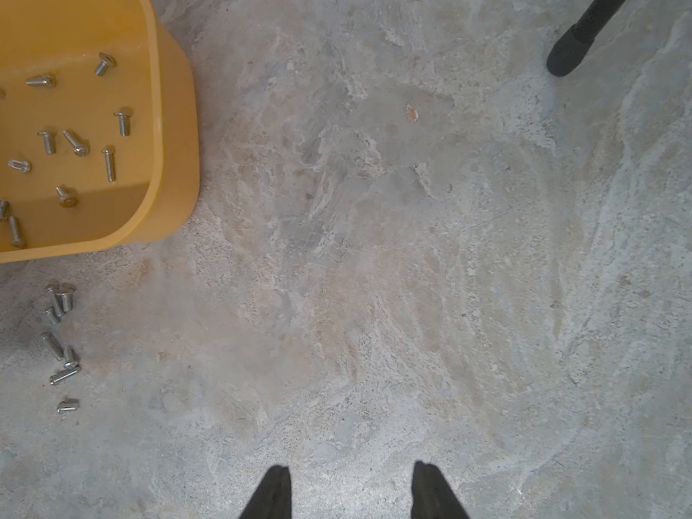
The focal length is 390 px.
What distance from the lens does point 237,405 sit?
11.28 inches

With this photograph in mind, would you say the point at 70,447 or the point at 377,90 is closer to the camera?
the point at 377,90

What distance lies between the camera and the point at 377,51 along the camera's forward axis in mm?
274

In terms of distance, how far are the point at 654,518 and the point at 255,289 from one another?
0.287 metres

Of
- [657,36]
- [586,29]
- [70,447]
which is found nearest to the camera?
[586,29]

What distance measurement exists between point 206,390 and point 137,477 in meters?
0.084

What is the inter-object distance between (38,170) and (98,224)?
7.0 cm

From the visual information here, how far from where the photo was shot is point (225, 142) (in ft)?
0.963

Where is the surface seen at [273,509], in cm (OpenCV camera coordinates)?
(-1.4, 4.6, 7.8)

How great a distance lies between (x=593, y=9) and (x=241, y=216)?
0.245m

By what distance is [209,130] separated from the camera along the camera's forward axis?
296 millimetres

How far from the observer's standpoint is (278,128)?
28.6 cm

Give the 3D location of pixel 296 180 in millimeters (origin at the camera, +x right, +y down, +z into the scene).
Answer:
(-36, -52, 283)

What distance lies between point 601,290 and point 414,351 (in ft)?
0.401

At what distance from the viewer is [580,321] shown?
24.7 centimetres

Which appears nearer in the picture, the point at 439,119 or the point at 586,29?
the point at 586,29

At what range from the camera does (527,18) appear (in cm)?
25.6

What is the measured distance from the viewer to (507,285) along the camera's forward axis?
0.255 m

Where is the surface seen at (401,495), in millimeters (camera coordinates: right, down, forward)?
(37, 146, 264)

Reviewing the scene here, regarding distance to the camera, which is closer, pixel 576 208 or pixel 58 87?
pixel 576 208

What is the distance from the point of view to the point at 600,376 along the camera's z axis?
0.244 m

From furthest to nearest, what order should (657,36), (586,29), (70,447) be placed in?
(70,447)
(657,36)
(586,29)

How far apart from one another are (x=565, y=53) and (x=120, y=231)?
0.282 metres
